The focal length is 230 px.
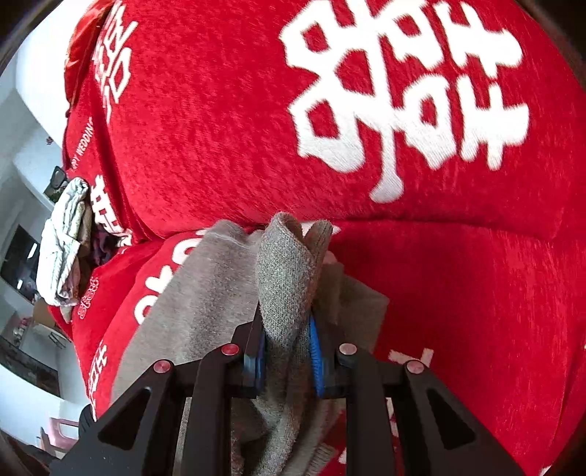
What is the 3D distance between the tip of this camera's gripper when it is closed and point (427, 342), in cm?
10.7

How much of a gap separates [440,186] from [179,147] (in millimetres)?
272

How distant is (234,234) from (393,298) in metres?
0.18

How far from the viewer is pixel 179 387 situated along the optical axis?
63mm

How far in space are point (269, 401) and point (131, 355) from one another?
0.14 metres

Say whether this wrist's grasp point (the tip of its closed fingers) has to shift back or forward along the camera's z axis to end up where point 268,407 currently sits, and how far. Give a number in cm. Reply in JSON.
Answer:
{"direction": "back", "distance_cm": 4.4}

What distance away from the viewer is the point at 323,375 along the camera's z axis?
0.224ft

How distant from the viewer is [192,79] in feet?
0.53

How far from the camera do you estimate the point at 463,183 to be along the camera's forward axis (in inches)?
5.10

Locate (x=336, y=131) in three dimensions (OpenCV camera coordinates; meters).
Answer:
(0.036, -0.086, 0.146)

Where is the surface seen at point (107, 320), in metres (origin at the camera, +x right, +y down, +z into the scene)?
(-0.480, 0.187, 0.438)

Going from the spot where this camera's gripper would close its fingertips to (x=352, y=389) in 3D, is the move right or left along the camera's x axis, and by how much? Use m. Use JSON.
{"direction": "right", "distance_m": 0.020}

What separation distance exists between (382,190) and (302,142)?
0.253 ft

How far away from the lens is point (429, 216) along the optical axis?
18.2 cm

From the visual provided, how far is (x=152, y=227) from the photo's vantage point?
467 mm

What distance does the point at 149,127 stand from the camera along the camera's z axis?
226mm

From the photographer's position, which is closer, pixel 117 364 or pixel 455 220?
pixel 455 220

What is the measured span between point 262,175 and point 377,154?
0.11m

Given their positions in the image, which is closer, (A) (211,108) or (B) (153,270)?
(A) (211,108)

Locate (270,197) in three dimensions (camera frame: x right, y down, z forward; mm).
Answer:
(-17, -55, 231)

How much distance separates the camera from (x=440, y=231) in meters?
0.19

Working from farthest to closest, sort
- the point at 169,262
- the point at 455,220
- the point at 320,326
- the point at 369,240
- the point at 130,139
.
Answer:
the point at 169,262 > the point at 130,139 > the point at 369,240 > the point at 455,220 > the point at 320,326

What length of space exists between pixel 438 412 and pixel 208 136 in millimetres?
260

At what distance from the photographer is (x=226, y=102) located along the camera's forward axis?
16.4 centimetres

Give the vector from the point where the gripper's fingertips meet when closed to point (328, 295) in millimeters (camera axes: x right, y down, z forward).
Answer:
(25, -8, 10)

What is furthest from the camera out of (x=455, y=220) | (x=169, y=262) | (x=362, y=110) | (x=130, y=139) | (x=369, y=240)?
(x=169, y=262)

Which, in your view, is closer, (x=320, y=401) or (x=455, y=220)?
(x=320, y=401)
